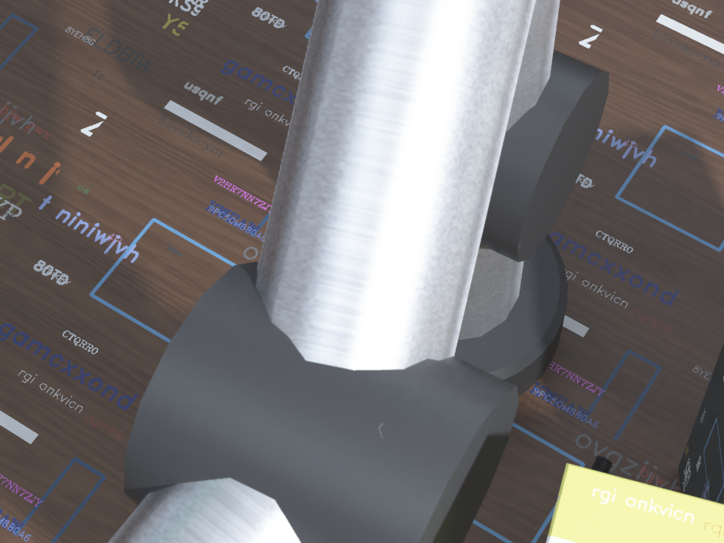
The surface at <711, 419> sits 28.0 inches from the camera.
A string stretched from the surface at <225, 521> to the surface at <431, 100> would measure 5.1 inches.
The surface at <615, 207> is at a depth of 33.8 inches.
Of the two, the surface at <320, 432> and the surface at <608, 467>, the farther is the surface at <608, 467>.
The camera sees the surface at <298, 542> at a depth of 19.0 inches.
